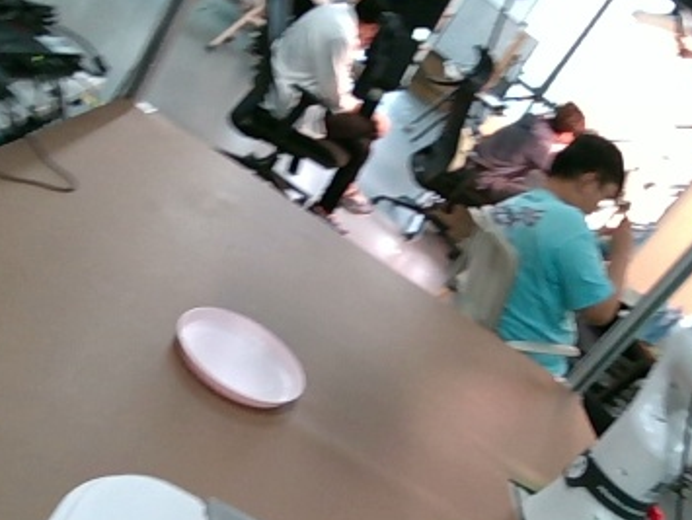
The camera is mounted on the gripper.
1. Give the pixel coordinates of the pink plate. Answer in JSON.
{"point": [236, 355]}
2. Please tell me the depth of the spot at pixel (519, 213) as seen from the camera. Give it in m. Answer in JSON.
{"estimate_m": 2.322}
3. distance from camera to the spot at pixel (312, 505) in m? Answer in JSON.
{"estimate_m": 0.852}
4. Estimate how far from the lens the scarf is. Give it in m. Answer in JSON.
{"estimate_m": null}
